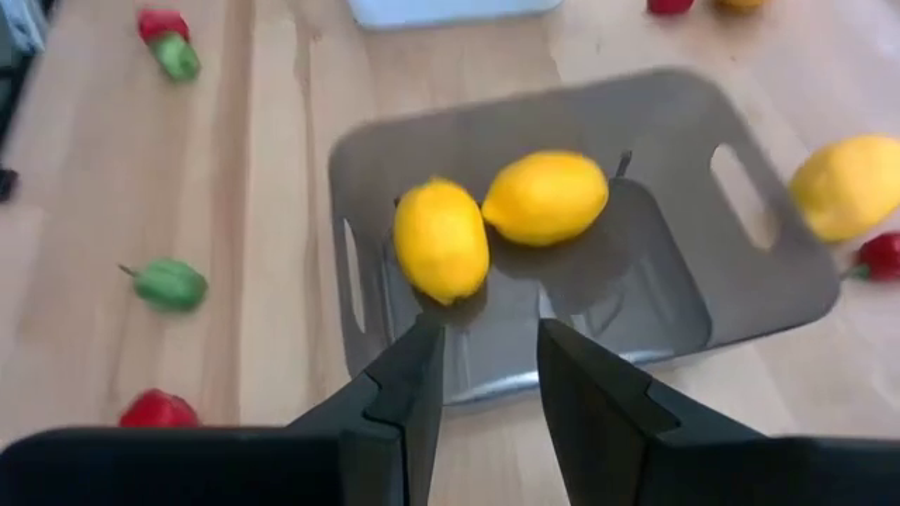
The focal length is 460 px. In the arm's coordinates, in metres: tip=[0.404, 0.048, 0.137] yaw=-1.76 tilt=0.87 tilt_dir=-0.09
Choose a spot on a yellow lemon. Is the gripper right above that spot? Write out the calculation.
Yellow lemon: pixel (845, 183)
Going straight down, the gripper lands at: (504, 423)
Error right in the image ≈ 0.184 m
Error up in the image ≈ 0.111 m
Image right, in the arm's axes = (cos(yaw), sin(yaw)) = (cos(-1.76), sin(-1.76)) = (-0.188, -0.982)
Image up, in the arm's axes = (-sin(yaw), cos(yaw)) = (0.982, -0.188)
Move = error right × image right + error up × image up = 0.184 × (-0.188, -0.982) + 0.111 × (0.982, -0.188) = (0.074, -0.202) m
New position = tip + move = (0.404, 0.048) + (0.074, -0.202) = (0.478, -0.154) m
Distance to move = √(0.074² + (-0.202)²) = 0.215 m
Lined up (within 0.02 m)? 0.215 ≥ 0.02, so no
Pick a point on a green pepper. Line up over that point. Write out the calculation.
Green pepper: pixel (170, 286)
Going straight down, the gripper lands at: (504, 423)
Error right in the image ≈ -0.188 m
Error up in the image ≈ 0.071 m
Image right, in the arm's axes = (cos(yaw), sin(yaw)) = (cos(-1.76), sin(-1.76)) = (-0.188, -0.982)
Image up, in the arm's axes = (-sin(yaw), cos(yaw)) = (0.982, -0.188)
Move = error right × image right + error up × image up = -0.188 × (-0.188, -0.982) + 0.071 × (0.982, -0.188) = (0.105, 0.171) m
New position = tip + move = (0.404, 0.048) + (0.105, 0.171) = (0.509, 0.219) m
Distance to move = √(0.105² + 0.171²) = 0.201 m
Already lined up (within 0.02 m)? 0.201 ≥ 0.02, so no
